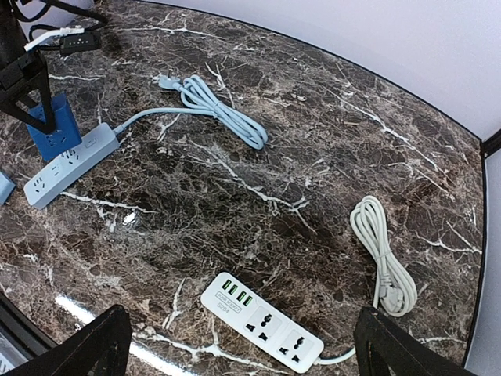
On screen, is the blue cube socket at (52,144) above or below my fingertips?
Above.
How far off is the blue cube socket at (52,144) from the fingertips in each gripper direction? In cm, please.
24.4 cm to the left / 1.7 cm up / 21.4 cm forward.
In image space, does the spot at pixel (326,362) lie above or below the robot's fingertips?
Below.
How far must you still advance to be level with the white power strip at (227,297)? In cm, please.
Approximately 14.8 cm.
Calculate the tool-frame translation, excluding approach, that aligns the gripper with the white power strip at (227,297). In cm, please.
1.9 cm to the left / 15.2 cm down.
